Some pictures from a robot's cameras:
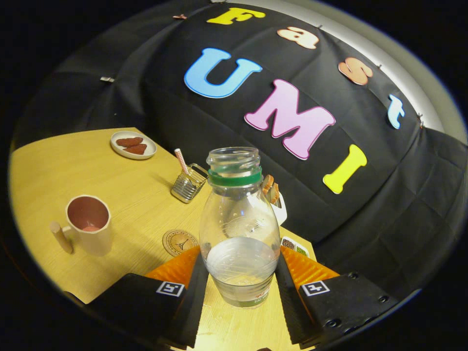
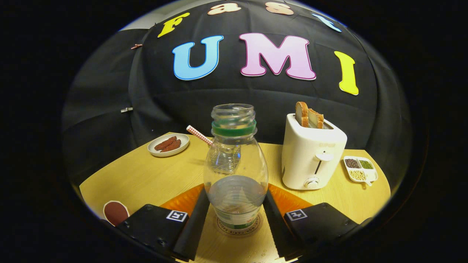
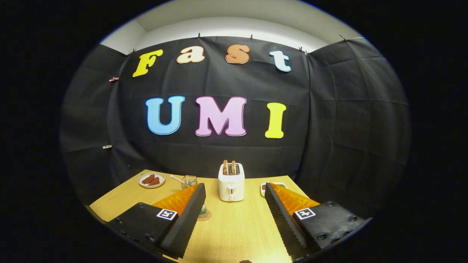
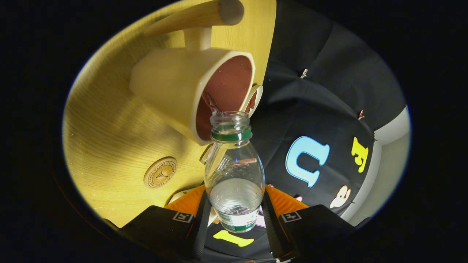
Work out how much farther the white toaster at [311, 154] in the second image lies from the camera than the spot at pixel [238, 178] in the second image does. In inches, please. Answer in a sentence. My estimate is 3.9 inches.
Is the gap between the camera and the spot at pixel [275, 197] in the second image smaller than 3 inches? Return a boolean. False
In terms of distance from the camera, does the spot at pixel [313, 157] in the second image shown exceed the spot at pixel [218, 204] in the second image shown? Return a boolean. True
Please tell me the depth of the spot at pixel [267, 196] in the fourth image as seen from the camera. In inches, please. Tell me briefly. Somewhere near 4.1 inches.
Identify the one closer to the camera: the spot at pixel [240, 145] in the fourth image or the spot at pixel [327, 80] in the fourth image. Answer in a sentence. That's the spot at pixel [240, 145] in the fourth image.
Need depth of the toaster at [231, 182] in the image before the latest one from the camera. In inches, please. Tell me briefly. 18.9 inches.
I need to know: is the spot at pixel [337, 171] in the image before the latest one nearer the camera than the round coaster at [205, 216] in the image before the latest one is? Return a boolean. False
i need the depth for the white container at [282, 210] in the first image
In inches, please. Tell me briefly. Estimated at 16.0 inches.
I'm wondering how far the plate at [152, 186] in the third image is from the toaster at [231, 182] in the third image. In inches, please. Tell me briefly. Best guess: 19.4 inches.
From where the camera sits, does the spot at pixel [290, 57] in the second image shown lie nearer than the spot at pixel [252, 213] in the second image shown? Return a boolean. False
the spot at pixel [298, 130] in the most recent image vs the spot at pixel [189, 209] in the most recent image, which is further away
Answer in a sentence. The more distant is the spot at pixel [298, 130] in the most recent image.
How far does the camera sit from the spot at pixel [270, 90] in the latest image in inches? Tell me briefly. Roughly 31.3 inches from the viewpoint.
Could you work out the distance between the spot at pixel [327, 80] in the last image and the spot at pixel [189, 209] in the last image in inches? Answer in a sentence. My estimate is 45.2 inches.
